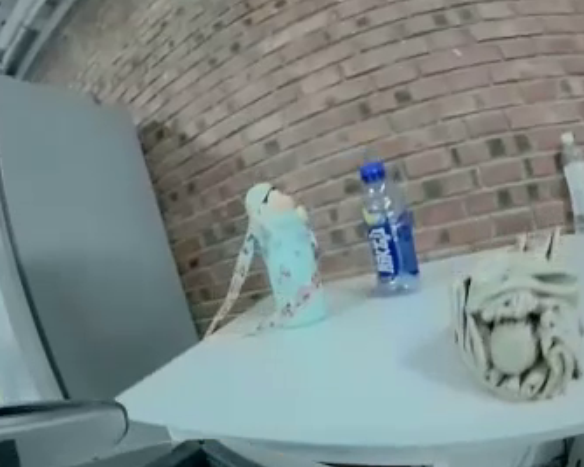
depth diff pixel (432, 210) - the grey cabinet located at (51, 270):
29 centimeters.
closer one (pixel (112, 167), pixel (77, 298)):
Pixel (77, 298).
range the grey cabinet located at (51, 270) to the mint bottle located at (285, 259):
47 centimeters.
depth reading for the mint bottle located at (285, 259):
39 centimeters.
